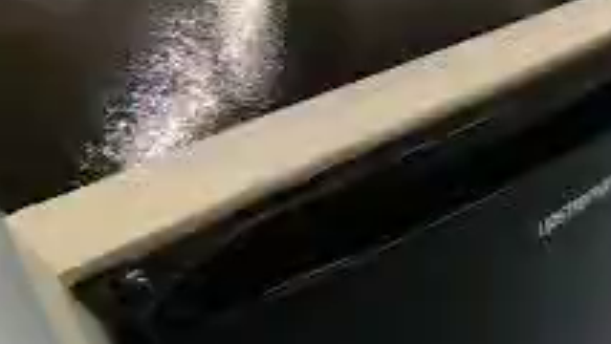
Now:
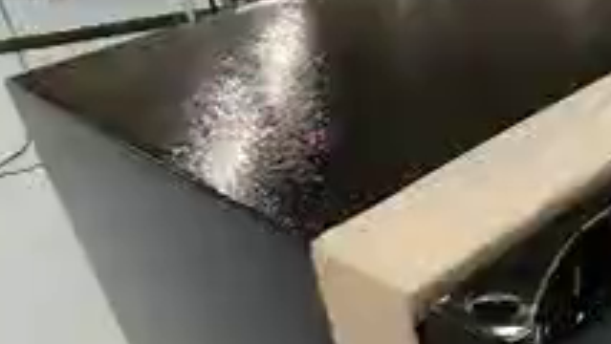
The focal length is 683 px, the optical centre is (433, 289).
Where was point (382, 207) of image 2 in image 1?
[78, 192]
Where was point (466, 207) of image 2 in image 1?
[157, 197]
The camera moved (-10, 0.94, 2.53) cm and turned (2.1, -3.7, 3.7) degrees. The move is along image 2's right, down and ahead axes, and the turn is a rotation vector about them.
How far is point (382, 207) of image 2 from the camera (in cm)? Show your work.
Same point in image 1: (78, 192)
Lens distortion: small
With the camera's turn undone = (78, 192) rotated by (-2.1, 3.7, -3.7) degrees = (129, 241)
Disparity in x = 129 - 382 = -253 px
Pixels from centre = 129 - 433 = -304 px
Depth = (focal length * move right - pixels from centre * move ahead) / disparity = (683 * (-10) - (-304) * 2.53) / (-253) = (-6830 - (-769.12)) / (-253) = -6060.88 / (-253) = 24.0 cm
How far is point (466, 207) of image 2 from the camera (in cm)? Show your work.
Same point in image 1: (157, 197)
Lens distortion: small
With the camera's turn undone = (157, 197) rotated by (-2.1, 3.7, -3.7) degrees = (204, 240)
Disparity in x = 204 - 466 = -262 px
Pixels from centre = 204 - 433 = -229 px
Depth = (focal length * move right - pixels from centre * move ahead) / disparity = (683 * (-10) - (-229) * 2.53) / (-262) = (-6830 - (-579.37)) / (-262) = -6250.63 / (-262) = 23.9 cm
